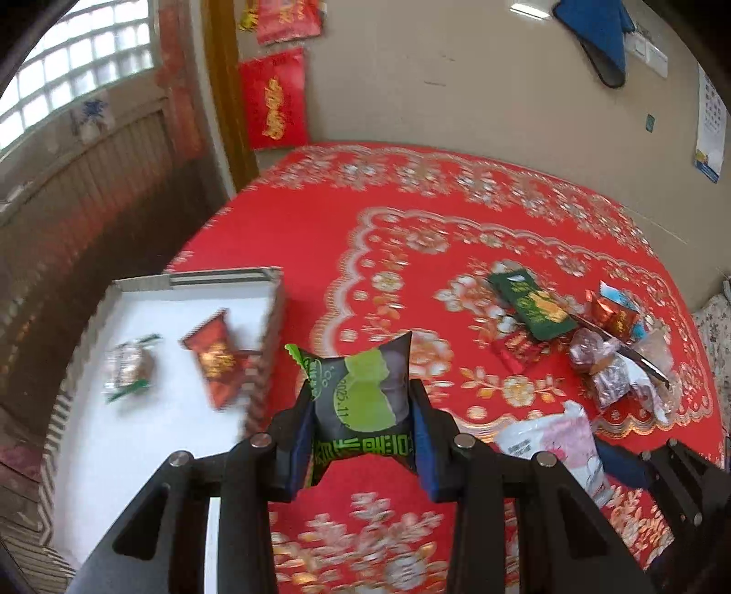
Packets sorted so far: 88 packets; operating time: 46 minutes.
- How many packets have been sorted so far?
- So far, 88 packets have been sorted.
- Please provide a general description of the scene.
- Black robotic grippers are working above a table spread with a floral cloth, and one of them holds a wrapped item. Other small wrapped items lie in a pile on the table and inside a white-bottomed container to the left. Red decorations and a blue cloth hang on the wall behind.
- Are the camera and the red packet near (215, 357) more than 100 mm apart? Write 1 for yes and 0 for no.
- 1
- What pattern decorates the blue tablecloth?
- The tablecloth is red, with a floral pattern.
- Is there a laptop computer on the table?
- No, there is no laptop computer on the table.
